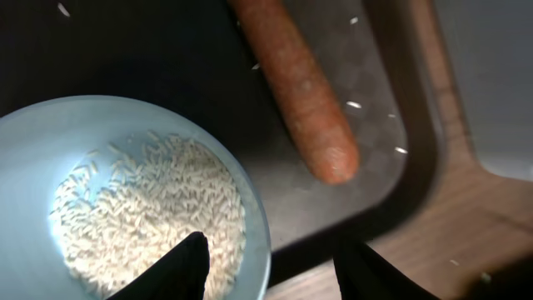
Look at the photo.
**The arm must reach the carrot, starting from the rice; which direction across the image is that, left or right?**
right

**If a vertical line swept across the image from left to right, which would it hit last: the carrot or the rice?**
the carrot

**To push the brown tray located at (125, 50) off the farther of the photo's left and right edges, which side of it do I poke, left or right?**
left

